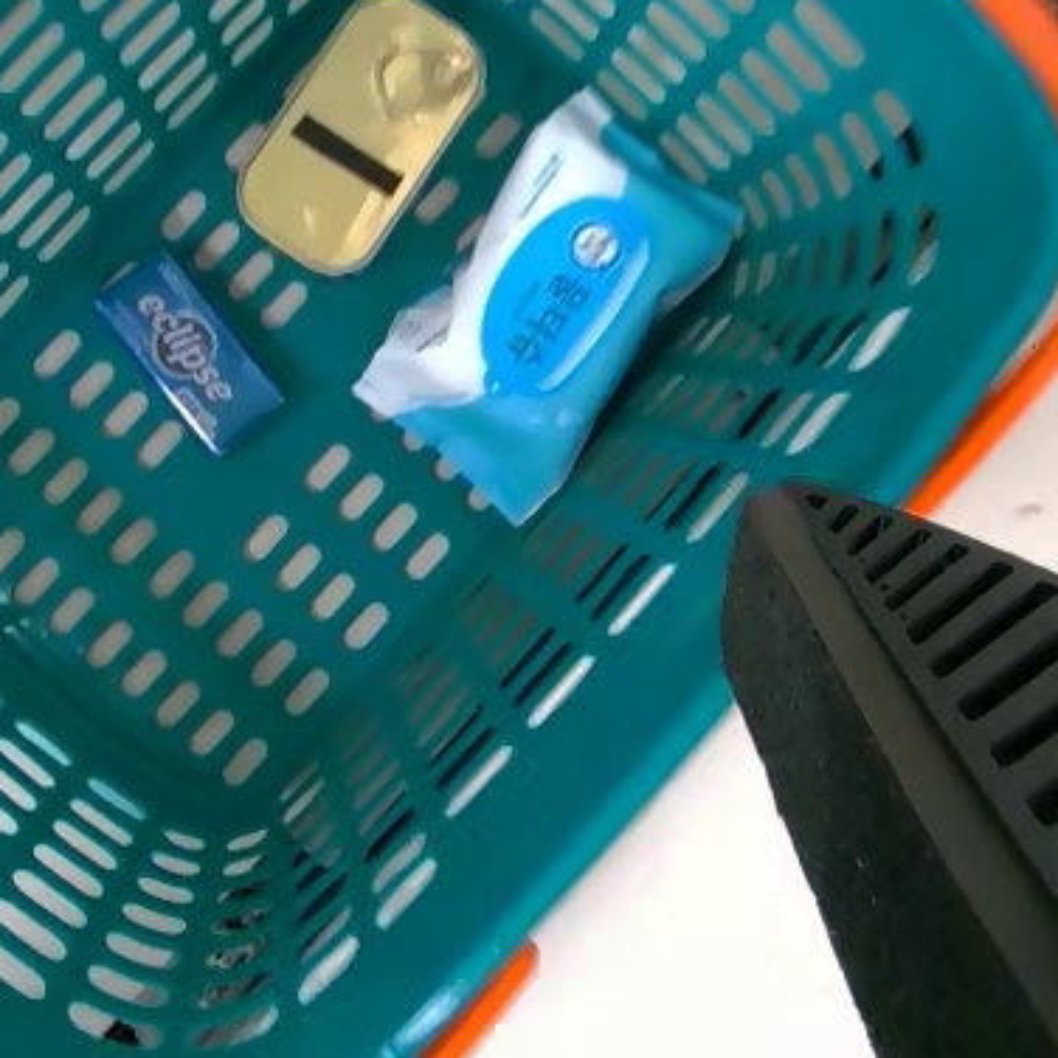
Physically, the gold-topped tin near (364,133) is about 0.103 metres in length.
The breadth of the gold-topped tin near (364,133) is about 0.059 metres.
The scene depth at the gold-topped tin near (364,133) is 0.396 metres.
